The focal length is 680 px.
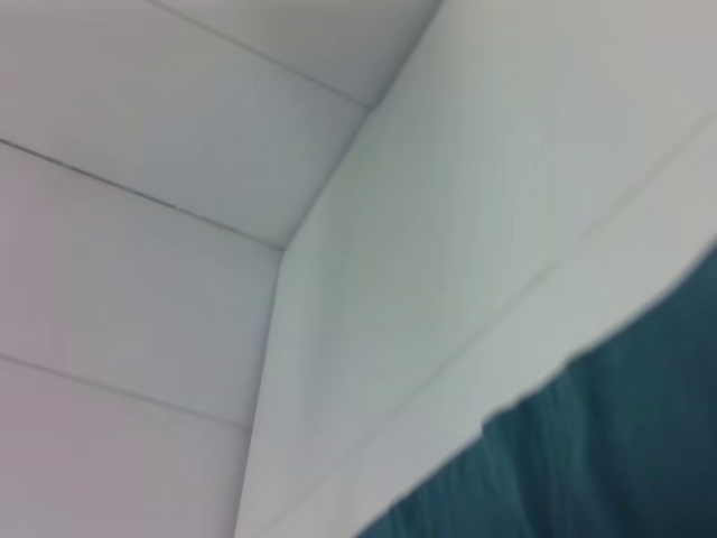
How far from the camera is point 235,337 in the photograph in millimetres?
1219

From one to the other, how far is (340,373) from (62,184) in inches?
28.12

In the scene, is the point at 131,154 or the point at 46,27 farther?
the point at 131,154

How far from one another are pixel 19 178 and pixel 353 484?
870mm

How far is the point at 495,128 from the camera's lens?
653mm

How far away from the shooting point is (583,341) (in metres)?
0.431

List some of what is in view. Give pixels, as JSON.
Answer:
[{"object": "shirt", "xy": [605, 448]}]

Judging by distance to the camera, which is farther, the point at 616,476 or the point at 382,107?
the point at 382,107

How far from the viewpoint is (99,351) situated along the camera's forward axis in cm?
108.8

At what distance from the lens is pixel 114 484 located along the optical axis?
986mm

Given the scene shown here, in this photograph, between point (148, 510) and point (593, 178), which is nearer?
point (593, 178)

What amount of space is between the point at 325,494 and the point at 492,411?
31.4 centimetres

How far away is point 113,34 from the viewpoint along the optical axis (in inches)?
40.74

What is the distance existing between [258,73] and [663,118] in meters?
0.753

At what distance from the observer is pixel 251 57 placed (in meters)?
1.042

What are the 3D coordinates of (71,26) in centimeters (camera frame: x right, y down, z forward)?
(-44.2, -36.8, 103.1)

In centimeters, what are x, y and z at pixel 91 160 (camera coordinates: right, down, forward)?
(-49.2, -19.9, 123.1)

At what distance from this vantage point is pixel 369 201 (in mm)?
952
